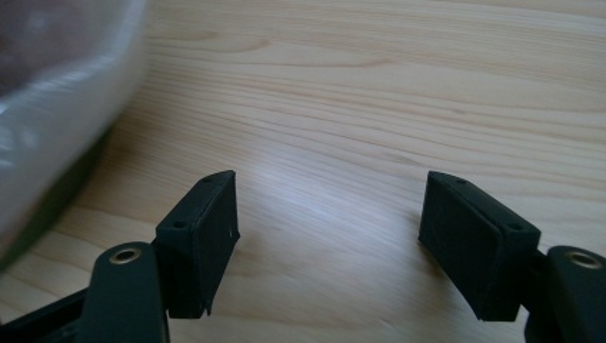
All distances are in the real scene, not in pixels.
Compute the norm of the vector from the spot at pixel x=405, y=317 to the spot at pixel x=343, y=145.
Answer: 6.7 cm.
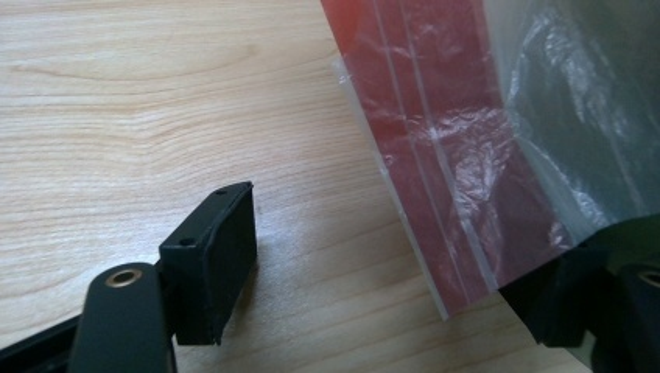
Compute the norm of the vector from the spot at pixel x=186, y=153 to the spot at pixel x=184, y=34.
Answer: 6.9 cm.
